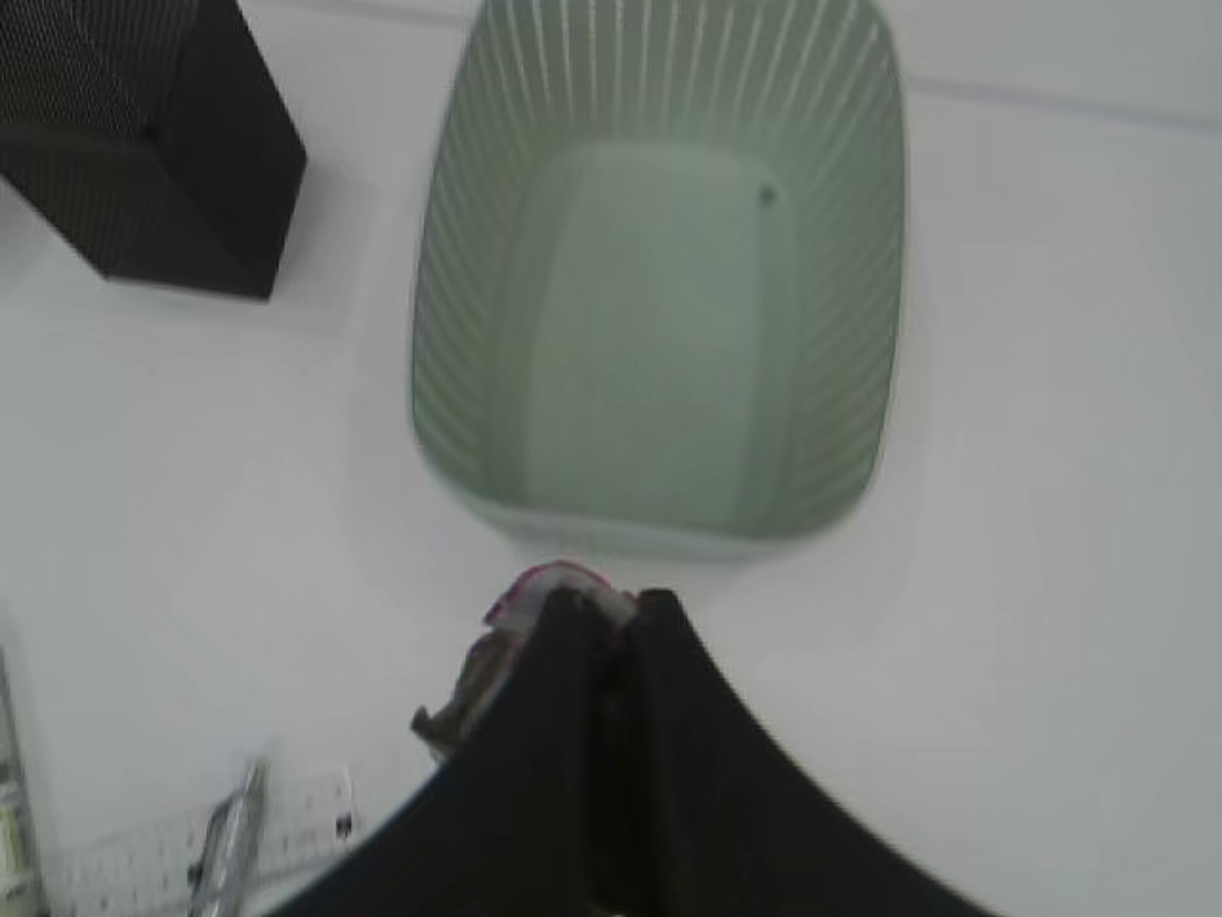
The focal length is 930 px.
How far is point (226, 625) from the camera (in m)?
0.354
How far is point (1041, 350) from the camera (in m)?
0.397
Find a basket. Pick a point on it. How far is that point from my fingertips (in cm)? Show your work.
Where the fingertips would meet: pixel (605, 618), depth ≈ 12.1 cm
Basket: pixel (655, 325), depth ≈ 39.6 cm
Forward = object depth - fingertip depth = 39.6 - 12.1 = 27.5 cm
Right of the fingertips ≈ 1.9 cm
Down from the fingertips ≈ -6.6 cm
Straight-line distance = √(forward² + right² + down²) = √(27.5² + 1.9² + (-6.6)²) = 28.3 cm
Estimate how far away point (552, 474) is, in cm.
37.4
